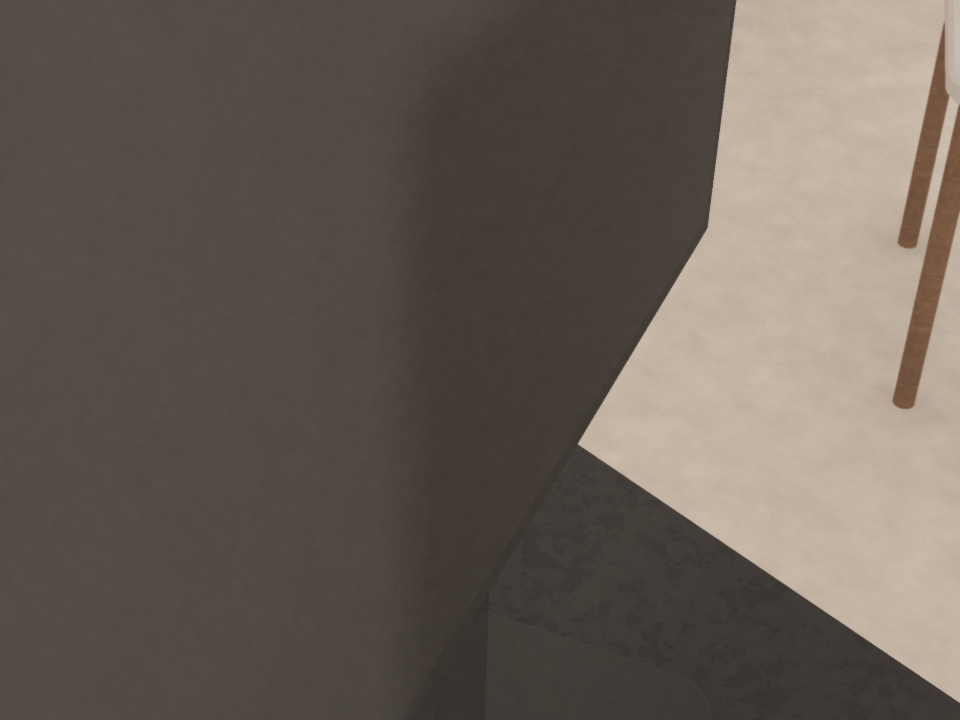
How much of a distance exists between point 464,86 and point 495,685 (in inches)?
15.10

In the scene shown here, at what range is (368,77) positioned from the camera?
1.373 ft

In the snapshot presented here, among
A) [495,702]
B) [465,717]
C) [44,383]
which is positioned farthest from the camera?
[495,702]

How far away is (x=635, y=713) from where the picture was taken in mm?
774

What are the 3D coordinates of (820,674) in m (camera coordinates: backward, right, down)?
(-0.809, 0.167, 0.154)

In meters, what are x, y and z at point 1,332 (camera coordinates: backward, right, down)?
(-0.299, -0.086, -0.005)

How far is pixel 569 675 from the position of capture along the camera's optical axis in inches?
31.18

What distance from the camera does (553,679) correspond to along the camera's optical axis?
0.790 m

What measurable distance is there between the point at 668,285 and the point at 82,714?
500mm

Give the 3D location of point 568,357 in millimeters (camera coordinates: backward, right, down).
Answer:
(-673, 36, -1)

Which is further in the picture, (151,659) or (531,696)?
(531,696)

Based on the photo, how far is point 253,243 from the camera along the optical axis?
0.383 meters

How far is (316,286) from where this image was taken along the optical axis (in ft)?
1.386

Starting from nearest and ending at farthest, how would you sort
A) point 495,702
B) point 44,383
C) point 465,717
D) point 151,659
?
point 44,383 < point 151,659 < point 465,717 < point 495,702

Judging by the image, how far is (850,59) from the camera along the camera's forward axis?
2873 millimetres

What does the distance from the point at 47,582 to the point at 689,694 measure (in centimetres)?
49.8

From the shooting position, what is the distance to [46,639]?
34.2 cm

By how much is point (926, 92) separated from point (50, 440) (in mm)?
2639

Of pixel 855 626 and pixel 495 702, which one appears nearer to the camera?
pixel 495 702

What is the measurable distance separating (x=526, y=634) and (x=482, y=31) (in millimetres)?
402

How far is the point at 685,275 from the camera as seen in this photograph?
2.335 metres

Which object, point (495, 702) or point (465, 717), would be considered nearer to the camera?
point (465, 717)

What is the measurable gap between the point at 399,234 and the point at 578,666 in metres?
0.384
